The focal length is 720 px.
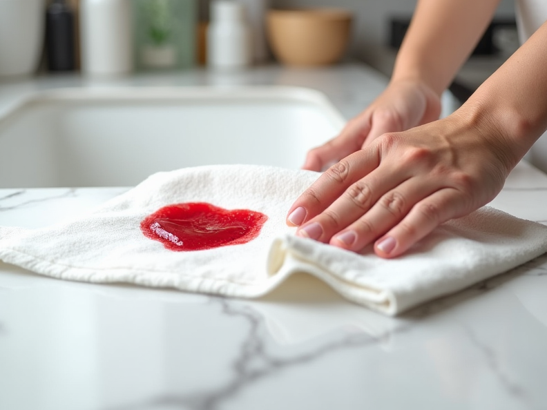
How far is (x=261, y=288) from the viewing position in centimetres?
51

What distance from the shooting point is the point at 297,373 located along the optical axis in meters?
0.43

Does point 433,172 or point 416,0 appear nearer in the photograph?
point 433,172

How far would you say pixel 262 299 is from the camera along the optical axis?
52 centimetres

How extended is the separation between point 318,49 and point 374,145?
3.72 feet

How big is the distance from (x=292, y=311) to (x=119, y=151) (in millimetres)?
934

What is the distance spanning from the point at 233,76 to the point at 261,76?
63mm

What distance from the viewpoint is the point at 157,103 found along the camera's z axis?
1393mm

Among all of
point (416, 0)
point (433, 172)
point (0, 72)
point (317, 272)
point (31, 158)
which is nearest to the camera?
point (317, 272)

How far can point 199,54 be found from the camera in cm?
179

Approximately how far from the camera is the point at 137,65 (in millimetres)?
1690

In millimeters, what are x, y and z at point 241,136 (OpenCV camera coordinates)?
(-62, -133, 1399)

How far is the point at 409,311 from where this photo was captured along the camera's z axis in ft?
1.65

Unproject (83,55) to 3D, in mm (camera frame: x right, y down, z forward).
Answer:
(-420, -331, 1592)

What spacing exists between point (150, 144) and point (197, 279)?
0.90 meters

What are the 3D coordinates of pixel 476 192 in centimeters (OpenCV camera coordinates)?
(17, -1, 60)

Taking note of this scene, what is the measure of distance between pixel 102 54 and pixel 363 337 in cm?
124

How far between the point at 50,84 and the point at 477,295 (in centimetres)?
115

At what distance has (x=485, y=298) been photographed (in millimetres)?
527

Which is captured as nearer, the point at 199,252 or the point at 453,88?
the point at 199,252

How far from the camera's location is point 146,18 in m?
1.64

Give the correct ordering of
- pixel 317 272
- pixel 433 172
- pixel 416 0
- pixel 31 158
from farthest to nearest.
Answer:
pixel 416 0
pixel 31 158
pixel 433 172
pixel 317 272

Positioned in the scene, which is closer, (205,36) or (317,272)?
(317,272)
